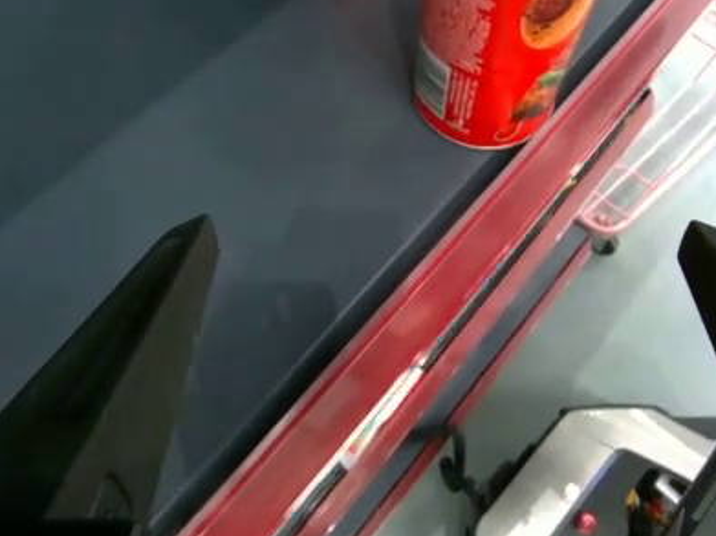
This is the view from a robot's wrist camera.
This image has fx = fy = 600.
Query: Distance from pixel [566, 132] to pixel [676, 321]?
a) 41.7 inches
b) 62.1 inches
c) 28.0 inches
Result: a) 41.7 inches
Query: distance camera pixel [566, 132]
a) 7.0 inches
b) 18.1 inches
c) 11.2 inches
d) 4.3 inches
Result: c) 11.2 inches
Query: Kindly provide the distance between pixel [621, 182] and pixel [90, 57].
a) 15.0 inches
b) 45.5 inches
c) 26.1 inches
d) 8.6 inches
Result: b) 45.5 inches
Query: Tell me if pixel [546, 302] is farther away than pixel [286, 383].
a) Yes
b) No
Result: a) Yes
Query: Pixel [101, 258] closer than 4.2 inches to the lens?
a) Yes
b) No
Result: b) No
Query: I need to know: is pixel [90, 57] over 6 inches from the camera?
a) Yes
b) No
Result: a) Yes
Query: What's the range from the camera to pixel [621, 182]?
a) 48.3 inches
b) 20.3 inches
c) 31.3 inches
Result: a) 48.3 inches
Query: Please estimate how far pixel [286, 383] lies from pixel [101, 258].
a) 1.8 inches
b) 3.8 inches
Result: b) 3.8 inches
